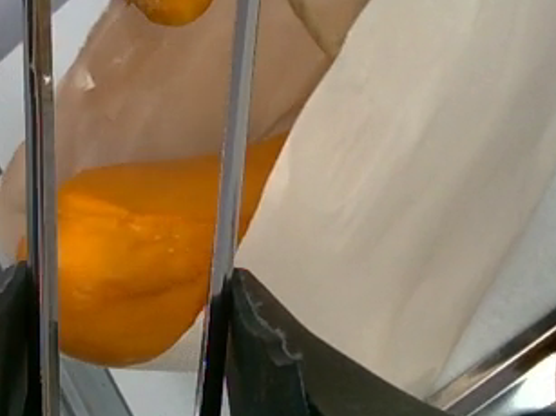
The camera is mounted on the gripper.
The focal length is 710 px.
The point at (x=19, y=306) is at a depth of 5 inches.
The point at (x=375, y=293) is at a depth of 11 inches.
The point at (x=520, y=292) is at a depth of 19 inches.
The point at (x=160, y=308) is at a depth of 8 inches.
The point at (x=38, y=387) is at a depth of 5 inches.
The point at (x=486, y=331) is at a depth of 18 inches.
